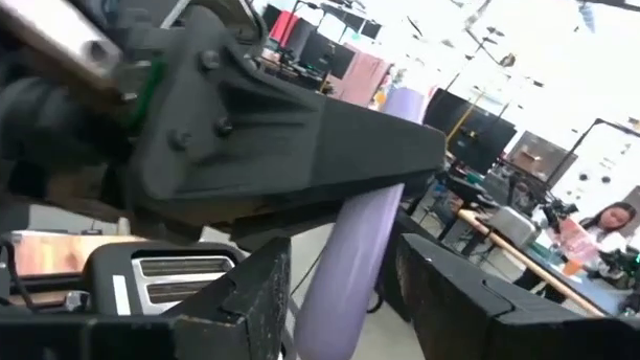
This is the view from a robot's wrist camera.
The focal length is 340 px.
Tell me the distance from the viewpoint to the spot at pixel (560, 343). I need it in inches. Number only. 1.8
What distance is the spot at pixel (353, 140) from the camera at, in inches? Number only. 3.8
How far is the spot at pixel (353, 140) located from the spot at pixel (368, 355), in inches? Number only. 76.3
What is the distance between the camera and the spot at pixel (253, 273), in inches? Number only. 3.0
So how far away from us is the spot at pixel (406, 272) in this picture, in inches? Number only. 4.0
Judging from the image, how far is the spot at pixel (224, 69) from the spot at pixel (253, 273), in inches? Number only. 2.2
